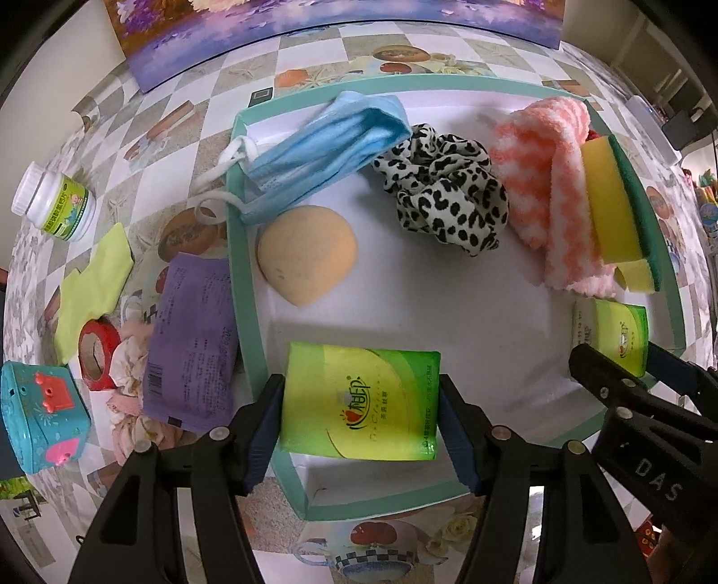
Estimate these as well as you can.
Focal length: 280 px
Between point 426,373 and point 413,349, the object deeper in the scene is point 413,349.
Between point 387,462 and point 288,149, the object deeper in the scene is point 387,462.
Taking depth into account, point 288,149 and point 577,406 are 211 mm apart.
As the crow flies, point 426,373 to point 162,375 is 130 mm.
In the real scene, point 387,462 and point 413,349 are separated by 60 mm, point to point.
